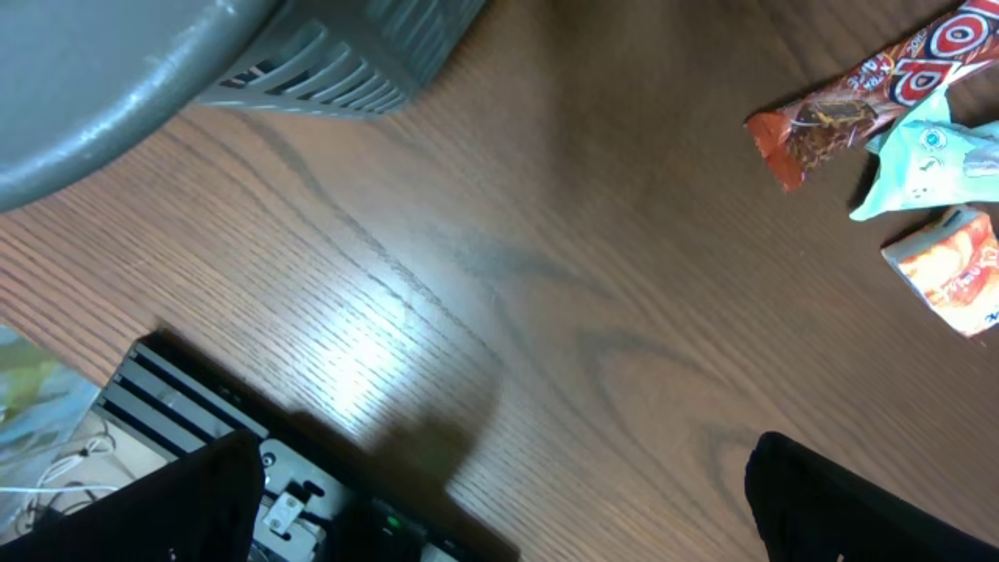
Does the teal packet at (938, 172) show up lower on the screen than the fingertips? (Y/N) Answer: N.
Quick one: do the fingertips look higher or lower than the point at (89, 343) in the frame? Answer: Lower.
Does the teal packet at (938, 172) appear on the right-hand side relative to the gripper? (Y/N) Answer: Y.
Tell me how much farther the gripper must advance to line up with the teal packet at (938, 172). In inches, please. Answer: 8.3 in.
